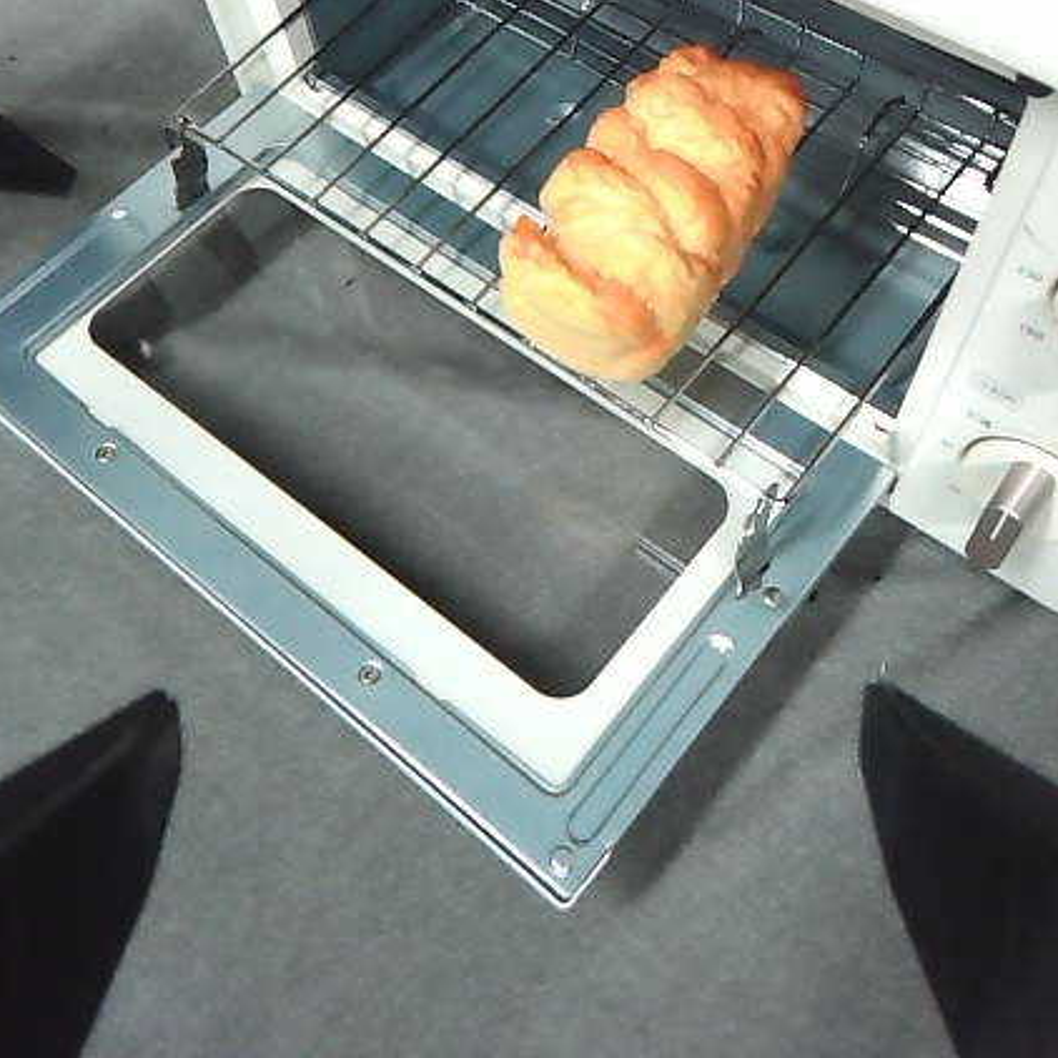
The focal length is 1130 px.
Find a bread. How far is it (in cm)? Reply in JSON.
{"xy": [658, 206], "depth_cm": 31.3}
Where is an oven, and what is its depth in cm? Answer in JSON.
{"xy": [996, 329], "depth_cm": 26.7}
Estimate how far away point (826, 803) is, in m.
0.345
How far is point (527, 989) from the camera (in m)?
0.326
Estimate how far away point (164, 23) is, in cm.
54.0
